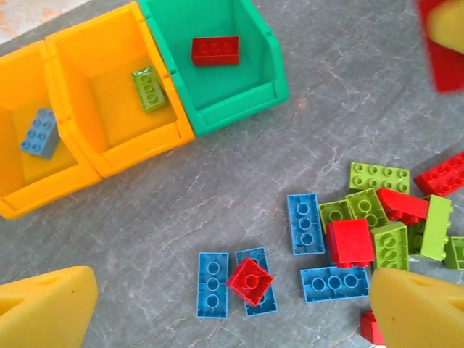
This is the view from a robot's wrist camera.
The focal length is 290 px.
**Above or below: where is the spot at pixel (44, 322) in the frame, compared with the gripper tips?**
below

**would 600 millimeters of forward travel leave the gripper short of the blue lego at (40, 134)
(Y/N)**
N

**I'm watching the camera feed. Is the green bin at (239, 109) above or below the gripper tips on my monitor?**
above

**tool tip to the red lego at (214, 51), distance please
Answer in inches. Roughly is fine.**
14 inches

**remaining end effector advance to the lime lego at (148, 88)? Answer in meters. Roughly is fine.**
0.33 meters

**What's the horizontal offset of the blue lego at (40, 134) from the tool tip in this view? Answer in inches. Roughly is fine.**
10 inches left

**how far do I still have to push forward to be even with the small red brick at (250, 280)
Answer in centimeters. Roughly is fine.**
13 centimeters

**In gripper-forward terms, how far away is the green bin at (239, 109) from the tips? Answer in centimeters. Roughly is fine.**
26 centimeters

